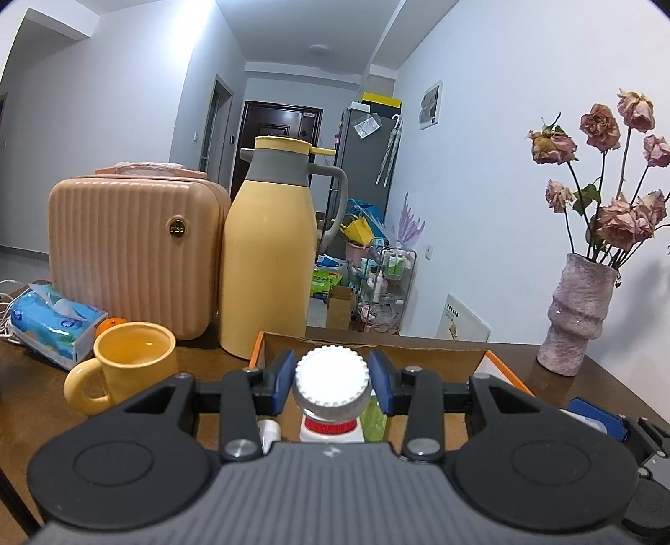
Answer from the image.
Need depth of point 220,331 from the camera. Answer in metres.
~0.45 m.

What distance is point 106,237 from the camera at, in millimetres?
~359 mm.

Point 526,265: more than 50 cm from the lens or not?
Yes.

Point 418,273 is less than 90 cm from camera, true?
No.

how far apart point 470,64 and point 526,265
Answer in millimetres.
~1278 mm.

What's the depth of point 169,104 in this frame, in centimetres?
~207 cm.

